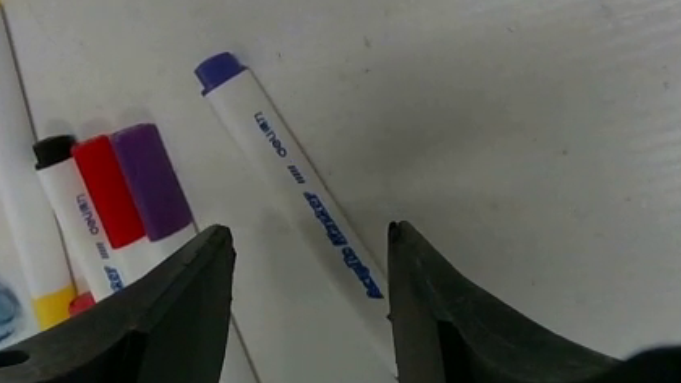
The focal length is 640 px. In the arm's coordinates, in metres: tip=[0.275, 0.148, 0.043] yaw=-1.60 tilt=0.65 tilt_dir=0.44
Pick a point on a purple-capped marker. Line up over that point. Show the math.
Purple-capped marker: at (292, 176)
Going straight down, the gripper lands at: (334, 209)
Gap right in the picture ~ -0.011 m
Gap up in the picture ~ 0.008 m
Picture right, in the arm's axes = (cos(yaw), sin(yaw)) = (cos(-1.60), sin(-1.60)) = (-0.029, -1.000)
Picture up, in the arm's axes = (-sin(yaw), cos(yaw)) = (1.000, -0.029)
Move = gap right * picture right + gap up * picture up = -0.011 * (-0.029, -1.000) + 0.008 * (1.000, -0.029) = (0.008, 0.011) m
New position = tip + move = (0.275, 0.148) + (0.008, 0.011) = (0.283, 0.159) m
Length of the move = sqrt(0.008**2 + 0.011**2) = 0.014 m
Lined up to begin with (within 0.02 m)? 0.014 < 0.02, so yes
